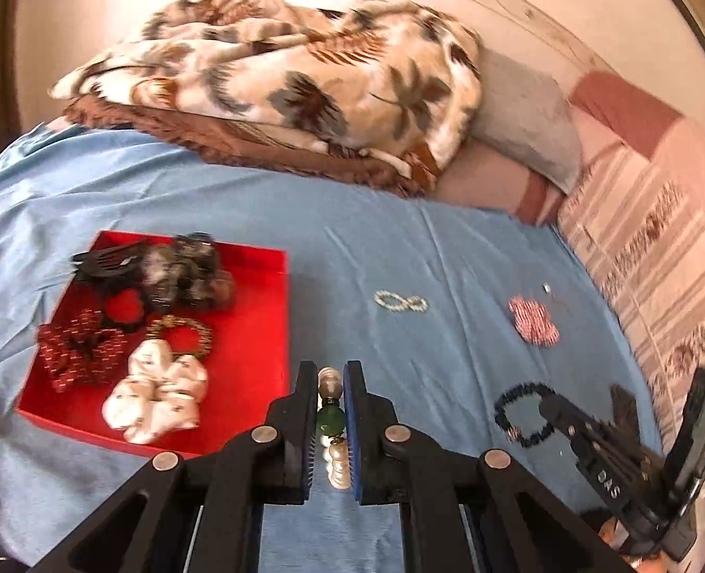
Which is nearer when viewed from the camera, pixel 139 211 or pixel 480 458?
pixel 480 458

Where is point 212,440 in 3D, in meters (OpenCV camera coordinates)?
(-0.113, 0.126, 0.225)

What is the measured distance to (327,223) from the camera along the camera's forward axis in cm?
48.3

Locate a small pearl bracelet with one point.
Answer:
[401,301]

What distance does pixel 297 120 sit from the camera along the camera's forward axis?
0.485 m

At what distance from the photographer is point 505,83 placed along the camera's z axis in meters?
0.568

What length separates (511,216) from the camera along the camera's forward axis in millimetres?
726

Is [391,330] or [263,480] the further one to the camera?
[391,330]

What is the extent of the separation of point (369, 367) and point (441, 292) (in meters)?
0.177

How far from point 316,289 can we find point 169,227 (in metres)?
0.217

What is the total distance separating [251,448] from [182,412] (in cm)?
16.5

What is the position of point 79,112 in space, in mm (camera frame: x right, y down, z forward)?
(-618, -406, 456)

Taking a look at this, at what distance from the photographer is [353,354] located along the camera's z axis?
33.9cm

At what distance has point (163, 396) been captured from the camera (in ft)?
0.706

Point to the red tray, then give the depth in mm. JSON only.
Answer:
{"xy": [256, 355], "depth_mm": 295}

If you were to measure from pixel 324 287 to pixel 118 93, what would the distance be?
22.08 inches

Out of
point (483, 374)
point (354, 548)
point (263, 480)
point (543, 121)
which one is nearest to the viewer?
point (263, 480)

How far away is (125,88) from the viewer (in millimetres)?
412

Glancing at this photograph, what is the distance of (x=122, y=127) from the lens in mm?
475

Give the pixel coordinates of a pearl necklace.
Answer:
[333,423]
